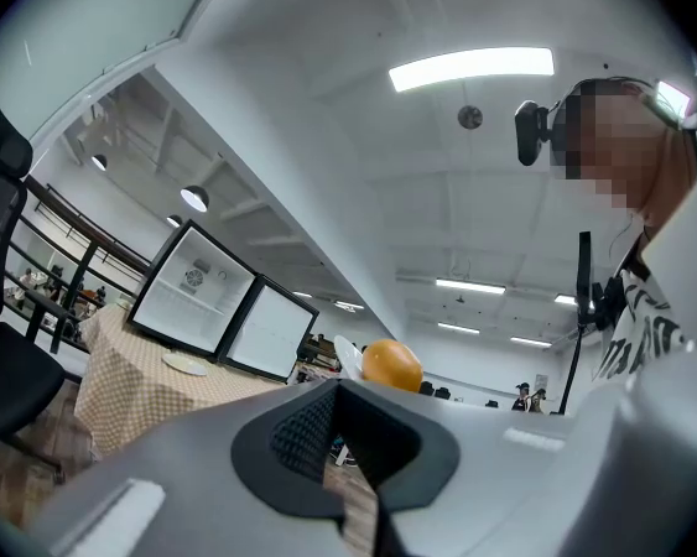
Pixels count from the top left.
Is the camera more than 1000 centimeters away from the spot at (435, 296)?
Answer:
no
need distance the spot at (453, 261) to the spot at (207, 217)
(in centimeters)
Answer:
approx. 619 centimeters
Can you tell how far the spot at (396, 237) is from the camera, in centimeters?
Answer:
approx. 371 centimeters
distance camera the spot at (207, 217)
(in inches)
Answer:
approx. 168 inches
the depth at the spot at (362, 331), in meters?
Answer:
approx. 5.97 meters
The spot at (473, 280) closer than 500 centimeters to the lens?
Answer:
yes
